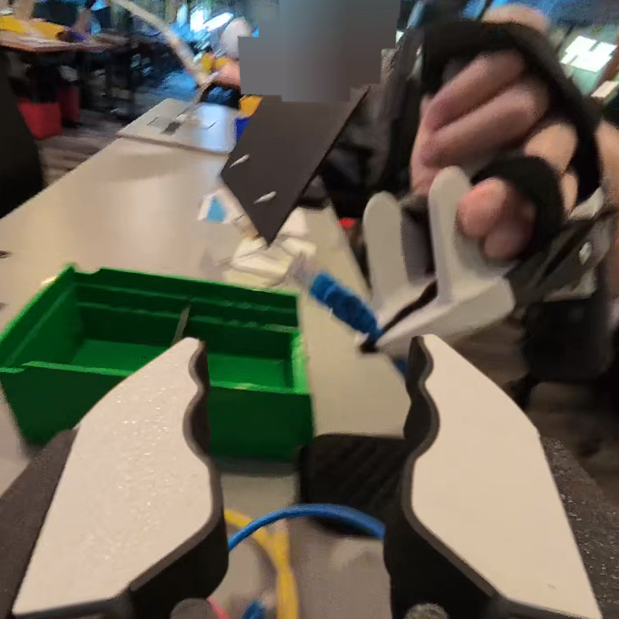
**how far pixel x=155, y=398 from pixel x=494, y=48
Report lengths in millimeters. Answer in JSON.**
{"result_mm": 206}

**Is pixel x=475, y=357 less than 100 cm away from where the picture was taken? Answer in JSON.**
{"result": false}

